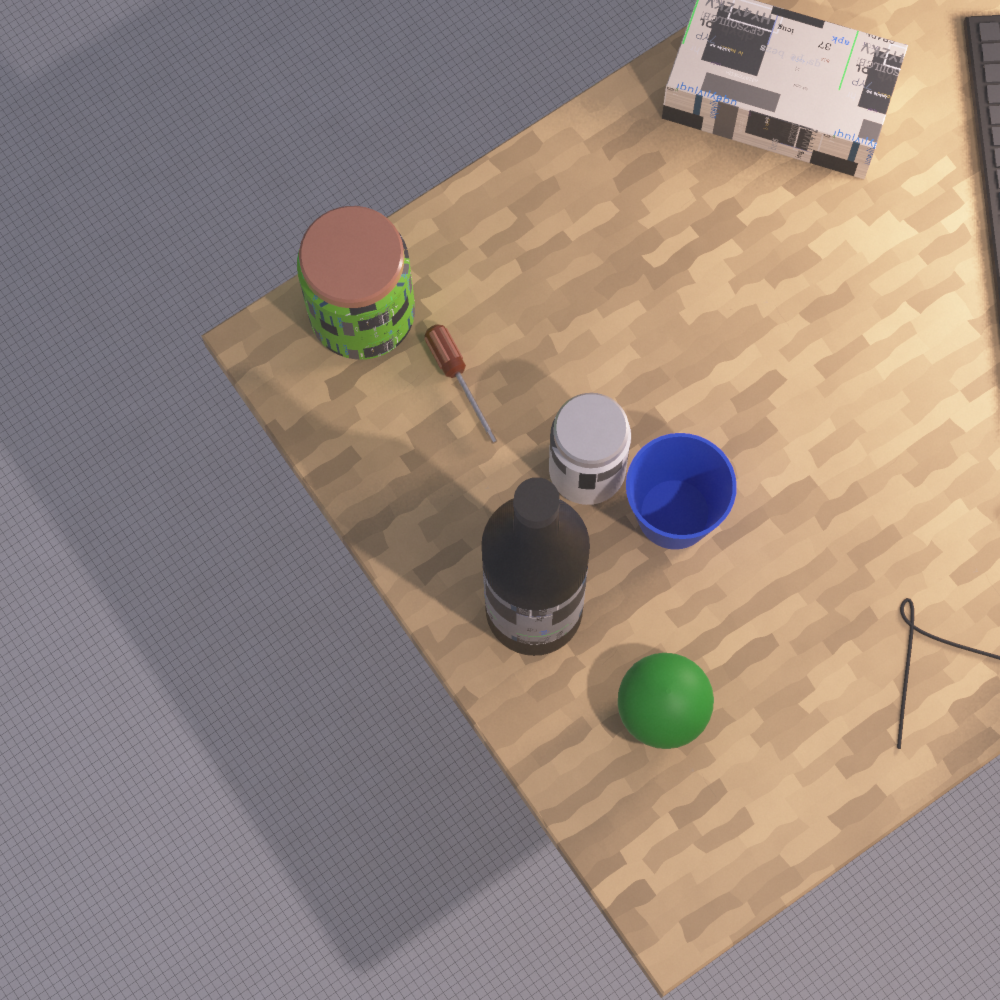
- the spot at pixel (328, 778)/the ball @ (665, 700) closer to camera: The ball @ (665, 700).
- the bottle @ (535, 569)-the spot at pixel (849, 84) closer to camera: The bottle @ (535, 569).
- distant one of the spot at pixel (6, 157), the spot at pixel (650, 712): The spot at pixel (6, 157).
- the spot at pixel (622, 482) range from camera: 1.76 m.
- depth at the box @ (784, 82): 1.80 m.
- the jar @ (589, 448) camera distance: 1.66 m.
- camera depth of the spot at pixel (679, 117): 1.84 m.
